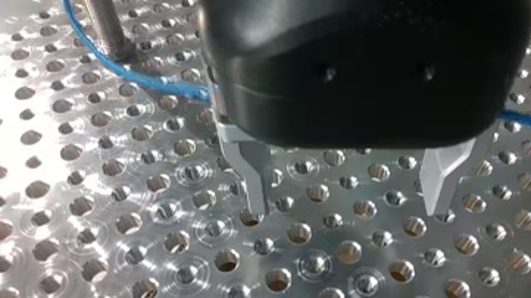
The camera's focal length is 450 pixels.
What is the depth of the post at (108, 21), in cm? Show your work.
Actual size ≈ 1.1 cm
Endpoints: (95, 27), (118, 17)
Size in the image = sqrt((118 - 95)^2 + (27 - 17)^2) = 25 px
Distance from the camera = focal length * actual size / size in the image = 450 * 1.1 / 25 = 19.8 cm
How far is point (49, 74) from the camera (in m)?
0.209
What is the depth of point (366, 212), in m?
0.179
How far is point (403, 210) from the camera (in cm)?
17.8
